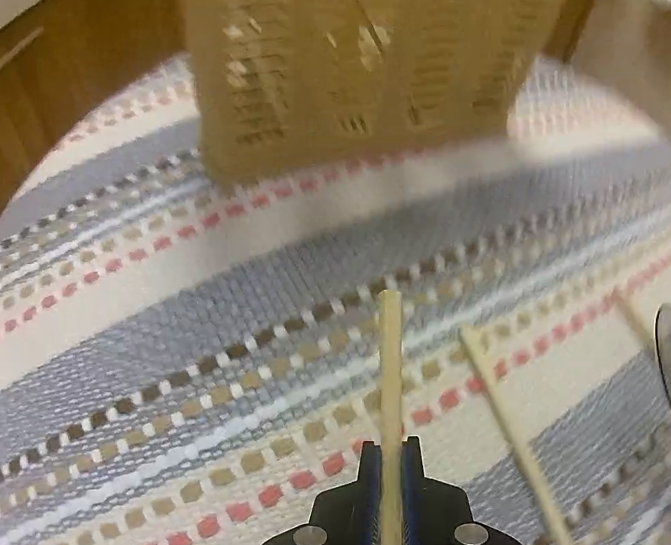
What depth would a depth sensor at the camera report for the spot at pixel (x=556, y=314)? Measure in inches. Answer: 6.8in
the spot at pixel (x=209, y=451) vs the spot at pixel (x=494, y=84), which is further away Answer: the spot at pixel (x=494, y=84)
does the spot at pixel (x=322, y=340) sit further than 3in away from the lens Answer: yes
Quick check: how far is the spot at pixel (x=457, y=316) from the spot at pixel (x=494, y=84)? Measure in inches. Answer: 4.8in
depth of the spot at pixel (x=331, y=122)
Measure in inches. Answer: 7.2in
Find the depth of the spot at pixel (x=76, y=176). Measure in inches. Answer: 8.3in
